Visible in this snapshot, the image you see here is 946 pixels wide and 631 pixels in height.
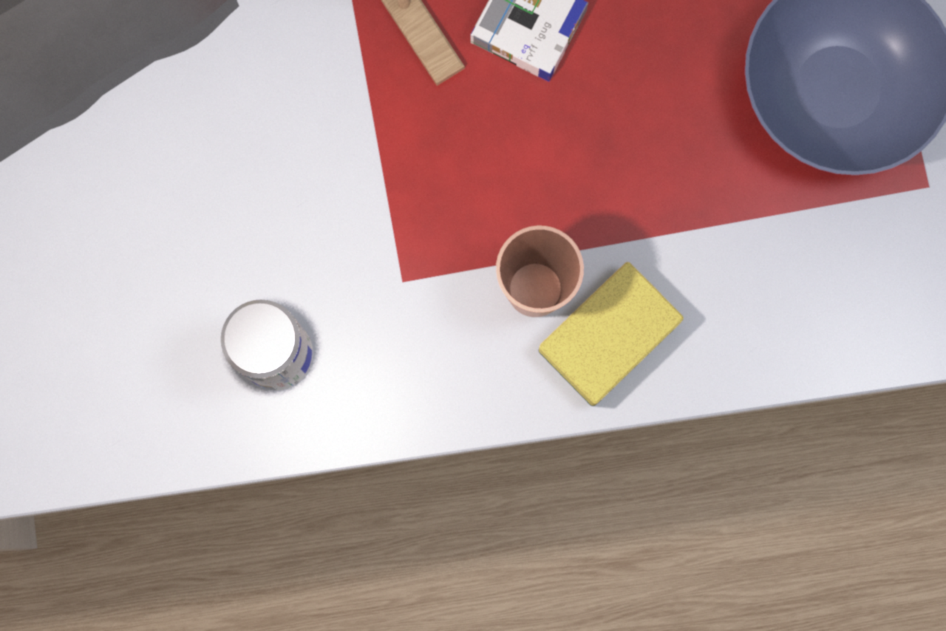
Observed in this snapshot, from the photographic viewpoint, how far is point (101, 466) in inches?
58.81

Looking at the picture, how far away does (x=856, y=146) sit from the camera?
59.79 inches

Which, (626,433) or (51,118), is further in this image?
(626,433)

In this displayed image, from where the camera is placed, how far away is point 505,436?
1.496m

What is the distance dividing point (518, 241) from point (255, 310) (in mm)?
230

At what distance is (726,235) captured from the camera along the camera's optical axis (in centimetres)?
152.0

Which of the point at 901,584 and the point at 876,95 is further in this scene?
the point at 901,584

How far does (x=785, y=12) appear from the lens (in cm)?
151.4

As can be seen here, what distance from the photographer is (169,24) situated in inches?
48.17

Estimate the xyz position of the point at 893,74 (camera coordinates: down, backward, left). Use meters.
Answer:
(-0.221, -1.533, -0.386)

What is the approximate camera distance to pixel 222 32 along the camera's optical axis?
5.077ft

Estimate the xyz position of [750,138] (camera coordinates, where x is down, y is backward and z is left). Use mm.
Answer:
(-163, -1532, -255)

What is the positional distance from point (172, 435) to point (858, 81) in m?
0.704

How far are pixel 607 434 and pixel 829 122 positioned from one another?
0.683m

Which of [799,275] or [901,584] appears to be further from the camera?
[901,584]

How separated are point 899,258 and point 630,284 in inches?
9.95

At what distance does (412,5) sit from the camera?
1537mm
